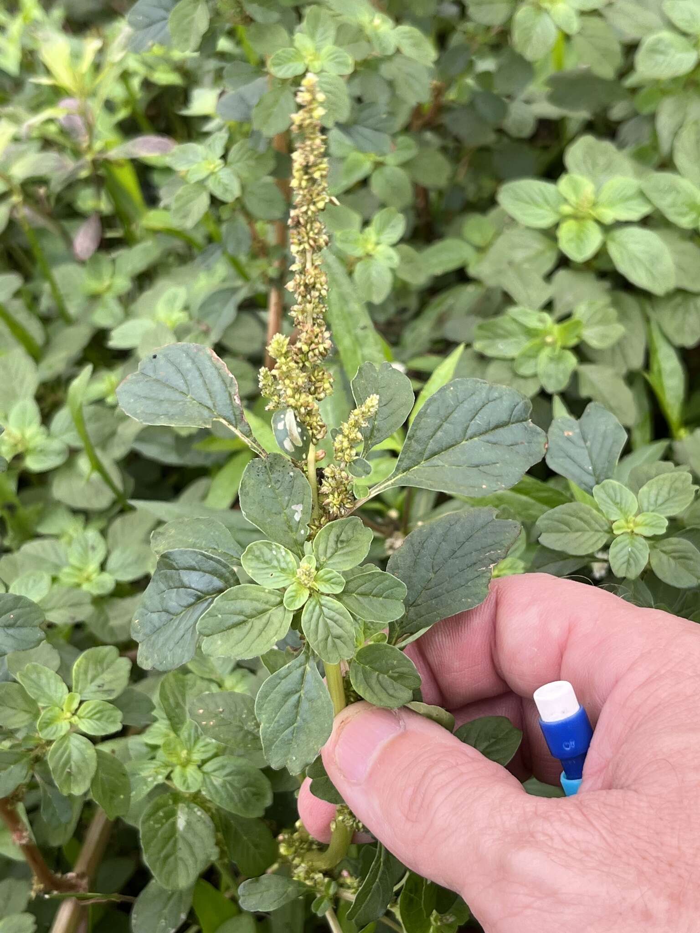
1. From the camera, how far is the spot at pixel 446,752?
That's 9.5 inches.
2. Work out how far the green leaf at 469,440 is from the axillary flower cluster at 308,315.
Around 1.8 inches.
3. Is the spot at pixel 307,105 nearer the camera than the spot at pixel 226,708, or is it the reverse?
Going with the spot at pixel 307,105.
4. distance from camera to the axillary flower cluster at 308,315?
Roughly 8.6 inches from the viewpoint.
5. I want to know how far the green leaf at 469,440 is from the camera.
About 9.6 inches.
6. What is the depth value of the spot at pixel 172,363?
It's about 9.6 inches away.
